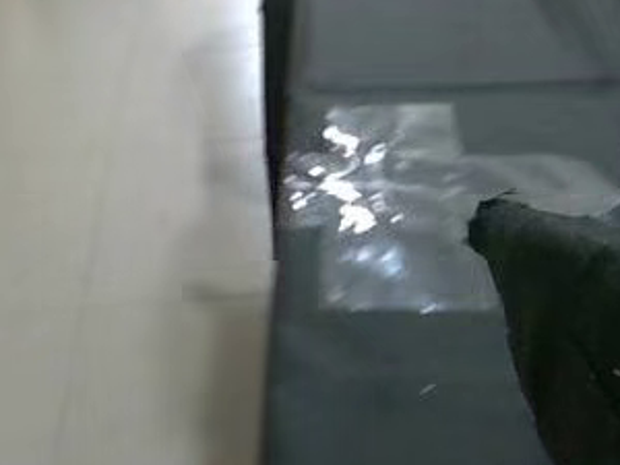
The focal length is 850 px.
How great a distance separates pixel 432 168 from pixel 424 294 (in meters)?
0.080

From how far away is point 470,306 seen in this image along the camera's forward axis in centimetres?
28.0

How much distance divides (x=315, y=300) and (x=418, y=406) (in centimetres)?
5.4

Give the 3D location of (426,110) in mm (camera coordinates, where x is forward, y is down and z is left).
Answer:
(394, -56, -53)

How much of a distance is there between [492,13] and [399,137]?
0.158 meters

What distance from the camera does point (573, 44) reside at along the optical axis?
449 millimetres

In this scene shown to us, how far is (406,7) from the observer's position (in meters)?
0.506

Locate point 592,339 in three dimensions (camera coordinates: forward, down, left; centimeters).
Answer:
(8.6, 1.0, -2.6)

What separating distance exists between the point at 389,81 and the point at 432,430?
223 millimetres

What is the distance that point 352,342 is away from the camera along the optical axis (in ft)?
0.877

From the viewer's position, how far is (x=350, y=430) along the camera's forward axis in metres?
0.239

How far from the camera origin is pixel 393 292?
287 mm

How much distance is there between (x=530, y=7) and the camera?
1.628 feet

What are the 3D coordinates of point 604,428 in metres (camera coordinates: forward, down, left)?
(0.084, 0.018, -0.026)

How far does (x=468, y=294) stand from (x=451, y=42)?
0.213 meters

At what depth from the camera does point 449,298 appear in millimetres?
283

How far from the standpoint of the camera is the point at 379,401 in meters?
0.247
